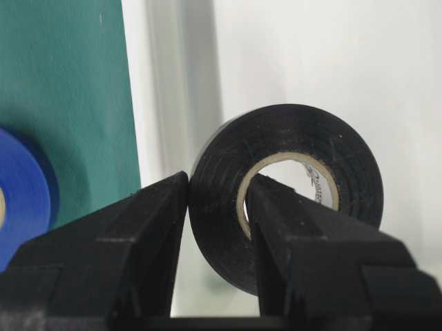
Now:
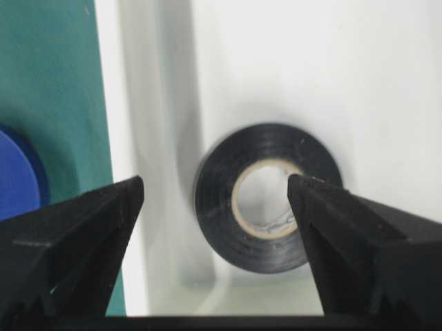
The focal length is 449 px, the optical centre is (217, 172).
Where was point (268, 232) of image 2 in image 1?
hidden
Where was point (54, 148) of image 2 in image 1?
[65, 153]
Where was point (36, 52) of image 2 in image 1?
[47, 55]
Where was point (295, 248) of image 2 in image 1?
hidden
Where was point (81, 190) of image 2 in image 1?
[91, 195]
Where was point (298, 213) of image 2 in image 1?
on the gripper
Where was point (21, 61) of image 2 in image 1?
[33, 64]
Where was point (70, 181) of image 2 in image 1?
[81, 186]
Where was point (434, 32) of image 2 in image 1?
out of view
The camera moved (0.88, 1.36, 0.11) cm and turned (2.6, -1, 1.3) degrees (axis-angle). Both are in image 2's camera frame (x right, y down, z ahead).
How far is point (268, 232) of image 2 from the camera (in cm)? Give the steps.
Match in image 1: hidden, so can't triangulate
Depth by eye ≈ 21.2 cm
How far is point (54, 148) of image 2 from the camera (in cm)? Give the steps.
Match in image 1: (65, 153)
Lens distortion: small
Without the rotation = (65, 153) rotated by (-2.6, 1, -1.3) degrees = (74, 177)
Shift in y = 177 - 148 = 29 px
Pixels from centre = 177 - 172 = 5 px
Depth = (focal length × move down - pixels from centre × move ahead) / shift = (449 × 1.36 - 5 × 0.11) / 29 = (610.64 - 0.55) / 29 = 610.09 / 29 = 21.0 cm
